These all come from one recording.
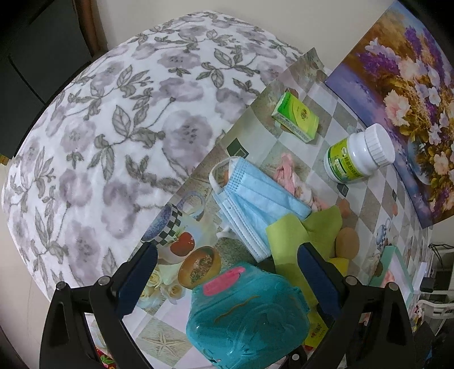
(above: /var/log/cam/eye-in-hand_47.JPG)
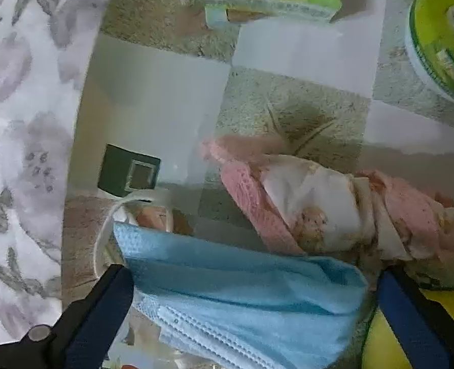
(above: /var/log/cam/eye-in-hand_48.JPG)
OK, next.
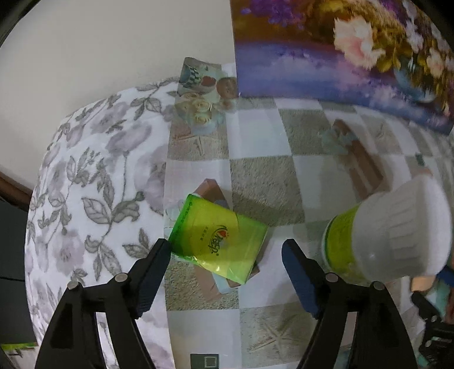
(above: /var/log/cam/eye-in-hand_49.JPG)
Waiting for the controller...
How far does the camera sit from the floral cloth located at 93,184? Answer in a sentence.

The floral cloth located at 93,184 has a depth from the camera of 0.173 m.

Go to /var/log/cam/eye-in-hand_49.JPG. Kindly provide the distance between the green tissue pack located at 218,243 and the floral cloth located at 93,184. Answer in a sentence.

The actual distance between the green tissue pack located at 218,243 and the floral cloth located at 93,184 is close to 0.170 m.

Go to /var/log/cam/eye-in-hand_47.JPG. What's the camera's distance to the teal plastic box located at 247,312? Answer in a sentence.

From the lens, the teal plastic box located at 247,312 is about 0.088 m away.

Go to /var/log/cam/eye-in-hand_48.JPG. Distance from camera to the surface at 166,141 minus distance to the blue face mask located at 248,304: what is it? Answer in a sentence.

Along the optical axis, the surface at 166,141 lies beyond the blue face mask located at 248,304 by 0.024 m.

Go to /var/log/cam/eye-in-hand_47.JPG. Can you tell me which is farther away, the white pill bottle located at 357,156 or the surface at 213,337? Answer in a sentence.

For the white pill bottle located at 357,156 versus the surface at 213,337, the deeper object is the white pill bottle located at 357,156.

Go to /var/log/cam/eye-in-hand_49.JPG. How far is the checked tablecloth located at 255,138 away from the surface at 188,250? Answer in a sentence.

Measured in 3D, the distance from the checked tablecloth located at 255,138 to the surface at 188,250 is 0.123 m.

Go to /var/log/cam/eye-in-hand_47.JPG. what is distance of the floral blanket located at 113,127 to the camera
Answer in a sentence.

The floral blanket located at 113,127 sits 0.176 m from the camera.

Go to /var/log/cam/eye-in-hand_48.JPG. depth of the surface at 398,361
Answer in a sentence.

In camera coordinates, the surface at 398,361 has a depth of 0.097 m.

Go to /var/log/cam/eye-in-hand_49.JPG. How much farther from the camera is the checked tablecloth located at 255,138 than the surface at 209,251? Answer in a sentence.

Subtracting the depth of the surface at 209,251 from that of the checked tablecloth located at 255,138 gives 0.065 m.

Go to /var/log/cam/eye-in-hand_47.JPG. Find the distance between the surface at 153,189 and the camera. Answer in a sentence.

The surface at 153,189 lies at roughly 0.174 m from the camera.

